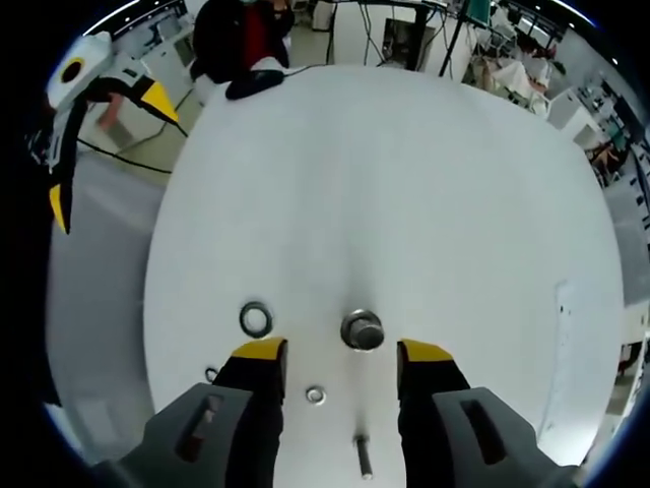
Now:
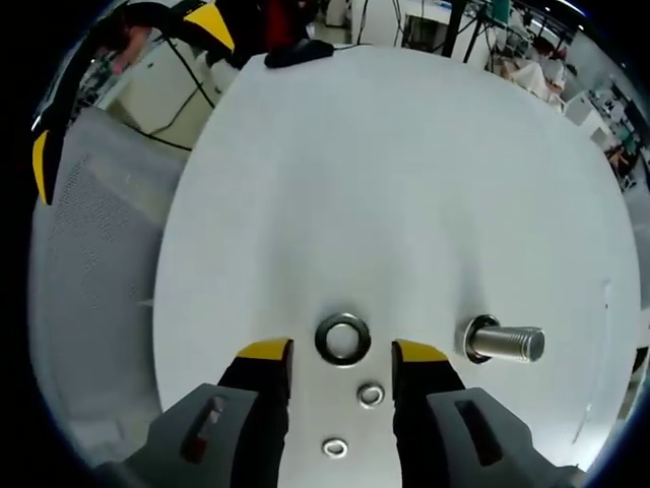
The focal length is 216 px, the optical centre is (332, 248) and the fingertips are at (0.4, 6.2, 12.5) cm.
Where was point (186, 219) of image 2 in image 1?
[167, 236]
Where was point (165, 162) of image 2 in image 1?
[147, 189]
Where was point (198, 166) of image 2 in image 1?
[177, 189]
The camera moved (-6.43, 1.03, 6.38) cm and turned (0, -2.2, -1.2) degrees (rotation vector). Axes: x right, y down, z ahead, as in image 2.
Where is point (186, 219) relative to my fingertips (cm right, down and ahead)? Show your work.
Same point in image 1: (167, 236)
Lens distortion: too large to triangulate
Depth by eye ≈ 16.2 cm
Right of the camera ≈ -13.2 cm
Down from the camera ≈ -2.7 cm
From the fingertips = (right, down, depth) − fingertips = (-13.2, -2.7, 16.2) − (0.4, 6.2, 12.5) = (-13.6, -8.9, 3.7) cm
Between the fingers? no
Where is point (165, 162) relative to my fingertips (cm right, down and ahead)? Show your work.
Same point in image 1: (147, 189)
Lens distortion: too large to triangulate
Depth by eye ≈ 17.0 cm
Right of the camera ≈ -18.4 cm
Down from the camera ≈ -9.5 cm
From the fingertips = (right, down, depth) − fingertips = (-18.4, -9.5, 17.0) − (0.4, 6.2, 12.5) = (-18.8, -15.7, 4.5) cm
Between the fingers? no
